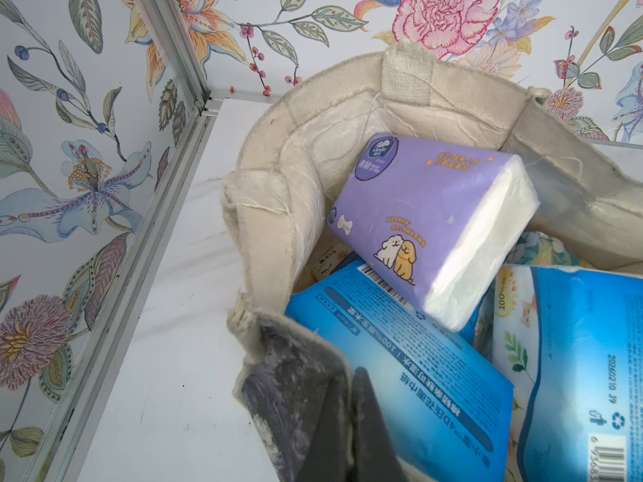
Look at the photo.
Query: Based on this photo, what's the distance between the lavender tissue pack at x=436, y=206 and the blue-and-white tissue pack at x=595, y=336?
Result: roughly 0.116 m
Query: Looking at the picture, what's the actual width of the lavender tissue pack at x=436, y=206?
Result: I'd say 0.128 m.
Query: Find the depth of the blue-and-white tissue pack at x=595, y=336.
Result: 0.162 m from the camera.
